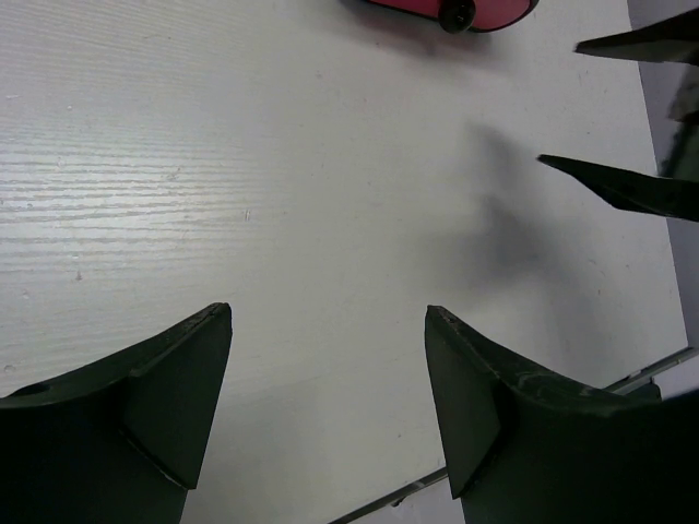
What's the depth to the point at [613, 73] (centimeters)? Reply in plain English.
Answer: The z-distance from the camera to the point at [613, 73] is 58.0 cm.
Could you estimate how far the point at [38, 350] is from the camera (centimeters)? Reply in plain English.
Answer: The point at [38, 350] sits 20.2 cm from the camera.
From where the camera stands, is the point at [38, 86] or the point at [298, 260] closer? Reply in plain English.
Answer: Of the point at [38, 86] and the point at [298, 260], the shallower in depth is the point at [38, 86].
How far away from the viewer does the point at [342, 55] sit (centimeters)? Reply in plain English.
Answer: The picture puts the point at [342, 55] at a depth of 32.2 cm.
